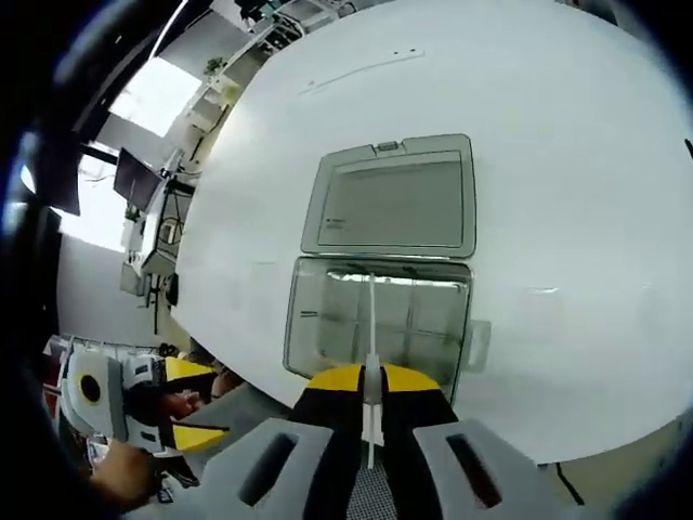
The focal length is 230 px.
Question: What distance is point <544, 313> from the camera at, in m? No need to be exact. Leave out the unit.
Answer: 0.15

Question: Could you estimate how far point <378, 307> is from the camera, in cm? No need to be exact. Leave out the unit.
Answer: 22

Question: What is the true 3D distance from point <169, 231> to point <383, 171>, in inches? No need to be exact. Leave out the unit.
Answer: 135

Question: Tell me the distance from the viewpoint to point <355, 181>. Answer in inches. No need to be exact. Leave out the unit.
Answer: 9

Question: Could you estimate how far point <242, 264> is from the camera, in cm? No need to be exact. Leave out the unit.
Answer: 34

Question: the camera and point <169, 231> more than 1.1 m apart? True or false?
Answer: True.

